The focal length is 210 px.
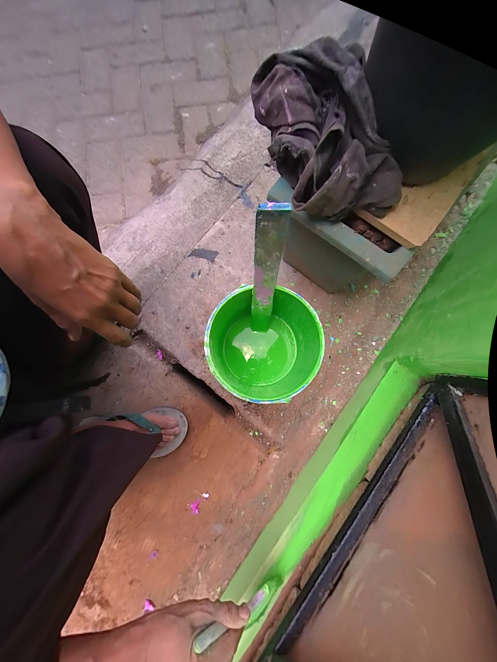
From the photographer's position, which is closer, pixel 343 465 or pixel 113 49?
pixel 343 465

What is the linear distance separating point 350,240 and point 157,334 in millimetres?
459

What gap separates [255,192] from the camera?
0.603 metres

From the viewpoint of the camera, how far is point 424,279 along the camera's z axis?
54.2cm

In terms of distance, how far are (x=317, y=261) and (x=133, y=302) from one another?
388 millimetres

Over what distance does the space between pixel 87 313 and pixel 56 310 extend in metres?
0.027

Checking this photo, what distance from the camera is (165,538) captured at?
0.461m

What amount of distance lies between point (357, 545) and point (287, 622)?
0.144m

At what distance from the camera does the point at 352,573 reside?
0.293m

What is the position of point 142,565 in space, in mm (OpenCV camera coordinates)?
(-225, 495, 450)

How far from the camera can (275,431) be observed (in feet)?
1.612

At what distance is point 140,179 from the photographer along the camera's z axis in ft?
2.435

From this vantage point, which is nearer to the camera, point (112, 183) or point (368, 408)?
point (368, 408)

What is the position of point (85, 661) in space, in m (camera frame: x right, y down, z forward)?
(-0.178, 0.361, 0.233)

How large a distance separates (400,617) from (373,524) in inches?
3.69

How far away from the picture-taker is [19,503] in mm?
156

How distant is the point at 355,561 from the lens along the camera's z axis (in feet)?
0.977

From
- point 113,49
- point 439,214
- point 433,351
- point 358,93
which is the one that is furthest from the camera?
point 113,49

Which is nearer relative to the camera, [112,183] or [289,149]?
[289,149]

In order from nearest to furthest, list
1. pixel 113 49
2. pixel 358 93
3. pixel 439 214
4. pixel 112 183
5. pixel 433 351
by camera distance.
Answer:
pixel 358 93 → pixel 439 214 → pixel 433 351 → pixel 112 183 → pixel 113 49

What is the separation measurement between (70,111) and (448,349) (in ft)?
4.624

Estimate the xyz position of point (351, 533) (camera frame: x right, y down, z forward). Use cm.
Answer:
(15.1, 29.8, 31.4)

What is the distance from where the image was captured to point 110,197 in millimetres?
745
